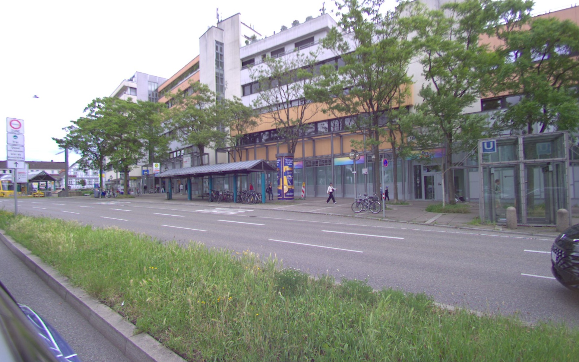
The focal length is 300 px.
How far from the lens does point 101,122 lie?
35.3 m

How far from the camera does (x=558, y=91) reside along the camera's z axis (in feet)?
41.8

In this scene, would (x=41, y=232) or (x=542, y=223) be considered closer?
(x=41, y=232)

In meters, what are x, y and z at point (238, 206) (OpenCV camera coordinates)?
(-3.80, 2.11, 24.85)

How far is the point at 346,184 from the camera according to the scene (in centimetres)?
3150

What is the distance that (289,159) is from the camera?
2533cm

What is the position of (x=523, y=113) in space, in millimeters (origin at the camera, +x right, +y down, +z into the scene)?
(10644, -2863, 13415)

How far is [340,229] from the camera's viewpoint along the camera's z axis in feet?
38.8

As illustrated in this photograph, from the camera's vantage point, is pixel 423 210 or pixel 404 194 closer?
pixel 423 210

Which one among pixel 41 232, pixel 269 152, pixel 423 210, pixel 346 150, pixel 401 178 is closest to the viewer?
pixel 41 232

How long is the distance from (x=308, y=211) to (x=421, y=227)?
8276mm

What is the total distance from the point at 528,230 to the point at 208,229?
1165 centimetres

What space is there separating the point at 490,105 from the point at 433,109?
56.7ft

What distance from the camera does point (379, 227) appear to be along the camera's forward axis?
12.8 m

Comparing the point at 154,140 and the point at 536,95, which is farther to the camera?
the point at 154,140

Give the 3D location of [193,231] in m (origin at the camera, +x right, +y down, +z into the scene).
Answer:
(-3.24, 1.79, 10.68)

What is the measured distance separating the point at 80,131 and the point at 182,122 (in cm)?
1517

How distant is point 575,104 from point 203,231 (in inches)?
603

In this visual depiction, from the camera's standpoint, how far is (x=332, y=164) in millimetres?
29677

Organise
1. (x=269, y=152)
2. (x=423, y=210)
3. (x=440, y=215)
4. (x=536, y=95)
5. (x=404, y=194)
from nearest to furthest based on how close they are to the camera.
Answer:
(x=536, y=95), (x=440, y=215), (x=423, y=210), (x=404, y=194), (x=269, y=152)

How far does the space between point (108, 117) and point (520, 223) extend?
40.5 metres

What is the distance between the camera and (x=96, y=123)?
35.8 m

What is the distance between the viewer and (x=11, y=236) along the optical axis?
8.04 meters
